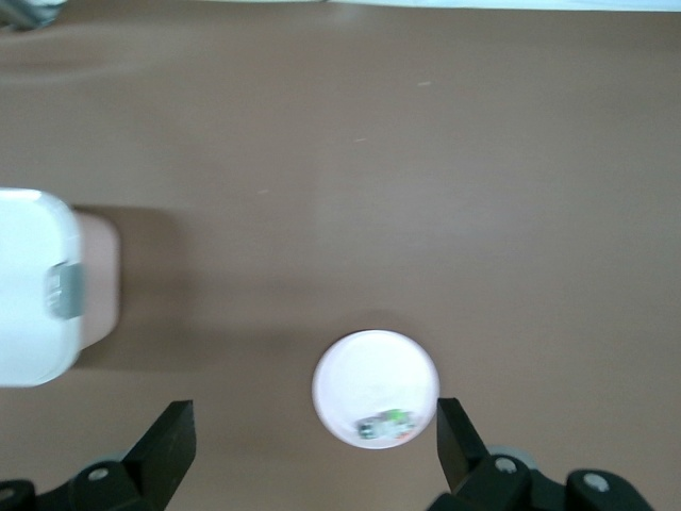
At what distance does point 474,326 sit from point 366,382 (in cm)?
18.7

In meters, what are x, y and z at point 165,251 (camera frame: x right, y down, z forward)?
(-0.278, -0.009, 0.642)

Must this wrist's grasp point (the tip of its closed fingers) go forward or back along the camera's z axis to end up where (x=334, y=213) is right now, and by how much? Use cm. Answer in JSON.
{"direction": "forward", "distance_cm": 46.8}

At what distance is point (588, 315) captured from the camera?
2.050ft

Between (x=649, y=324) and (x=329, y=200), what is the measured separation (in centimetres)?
52.4

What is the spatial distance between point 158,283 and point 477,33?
621mm

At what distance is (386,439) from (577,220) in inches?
17.24

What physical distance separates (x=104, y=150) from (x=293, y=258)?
0.340m

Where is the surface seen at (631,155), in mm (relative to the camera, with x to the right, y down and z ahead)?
(434, -152, 613)

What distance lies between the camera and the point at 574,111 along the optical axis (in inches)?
24.13

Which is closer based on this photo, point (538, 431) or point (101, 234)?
point (101, 234)

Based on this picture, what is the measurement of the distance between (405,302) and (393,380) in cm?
12.2

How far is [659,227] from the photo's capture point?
2.021 ft

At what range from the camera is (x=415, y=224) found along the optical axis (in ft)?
2.061

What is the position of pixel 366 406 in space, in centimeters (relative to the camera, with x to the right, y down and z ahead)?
(3.7, 23.1, 63.9)

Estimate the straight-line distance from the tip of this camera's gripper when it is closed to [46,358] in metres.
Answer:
0.485

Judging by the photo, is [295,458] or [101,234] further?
[295,458]

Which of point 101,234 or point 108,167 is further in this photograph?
point 108,167

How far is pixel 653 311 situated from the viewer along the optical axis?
621 millimetres

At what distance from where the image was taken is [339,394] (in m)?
0.640

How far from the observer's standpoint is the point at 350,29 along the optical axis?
2.031 ft

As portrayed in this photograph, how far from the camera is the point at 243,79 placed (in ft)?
2.058

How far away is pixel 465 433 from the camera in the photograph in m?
0.122

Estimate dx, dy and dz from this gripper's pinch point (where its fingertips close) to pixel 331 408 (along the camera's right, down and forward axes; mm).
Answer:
(-7, 174, 474)

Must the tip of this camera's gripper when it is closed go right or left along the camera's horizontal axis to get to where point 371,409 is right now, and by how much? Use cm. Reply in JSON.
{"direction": "right", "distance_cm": 5.6}
